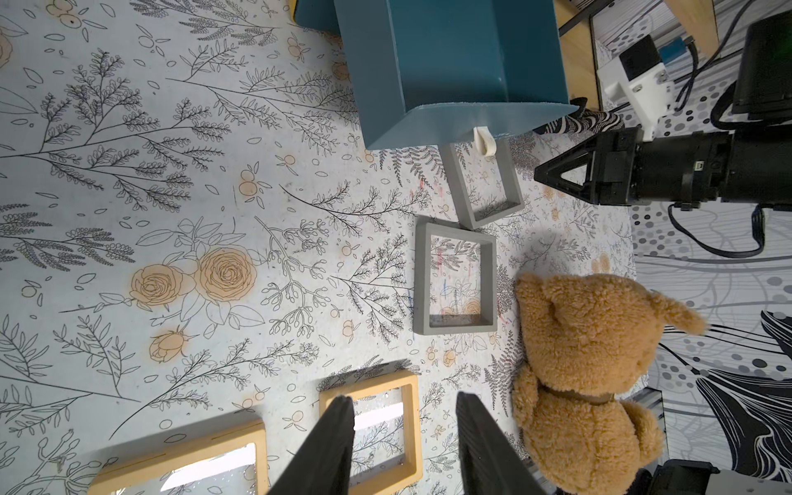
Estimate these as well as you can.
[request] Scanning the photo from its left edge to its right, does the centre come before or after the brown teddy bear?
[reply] Before.
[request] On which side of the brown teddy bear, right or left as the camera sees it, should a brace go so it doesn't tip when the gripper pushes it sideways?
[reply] Right.
